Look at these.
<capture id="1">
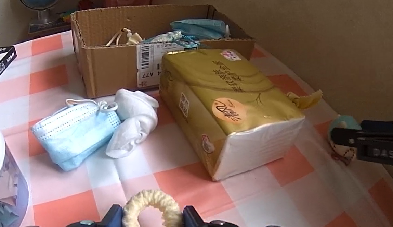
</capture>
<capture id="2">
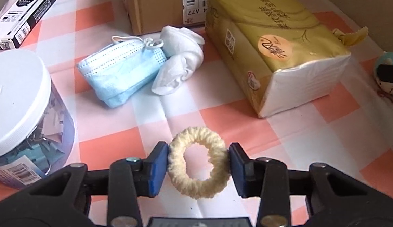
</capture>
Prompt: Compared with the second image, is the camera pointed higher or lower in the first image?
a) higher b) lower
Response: a) higher

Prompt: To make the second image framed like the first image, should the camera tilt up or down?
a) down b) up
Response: b) up

